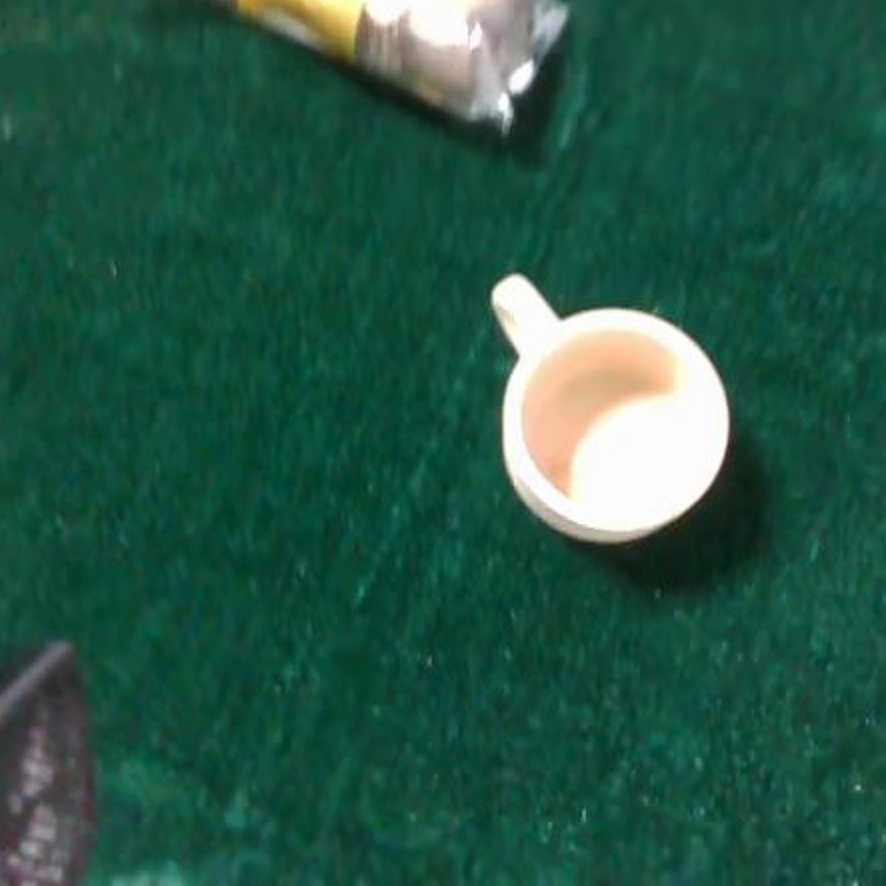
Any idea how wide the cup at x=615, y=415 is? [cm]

5.5

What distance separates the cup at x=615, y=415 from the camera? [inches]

13.1

